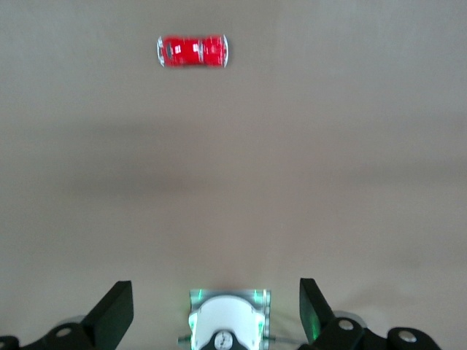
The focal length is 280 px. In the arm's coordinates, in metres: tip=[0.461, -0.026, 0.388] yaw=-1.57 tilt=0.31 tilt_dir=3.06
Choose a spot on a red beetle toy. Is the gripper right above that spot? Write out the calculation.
Red beetle toy: at (193, 51)
Where the gripper would land: (234, 128)
Gap right in the image ≈ -0.063 m
Gap up in the image ≈ 0.134 m
Image right, in the arm's axes = (cos(yaw), sin(yaw)) = (cos(-1.57), sin(-1.57)) = (0.001, -1.000)
Image up, in the arm's axes = (-sin(yaw), cos(yaw)) = (1.000, 0.001)
Move = gap right * image right + gap up * image up = -0.063 * (0.001, -1.000) + 0.134 * (1.000, 0.001) = (0.134, 0.063) m
Goal = tip + move = (0.461, -0.026) + (0.134, 0.063) = (0.595, 0.037) m
Length of the move = sqrt(0.134^2 + 0.063^2) = 0.148 m
Lined up (within 0.02 m)? 0.148 >= 0.02, so no
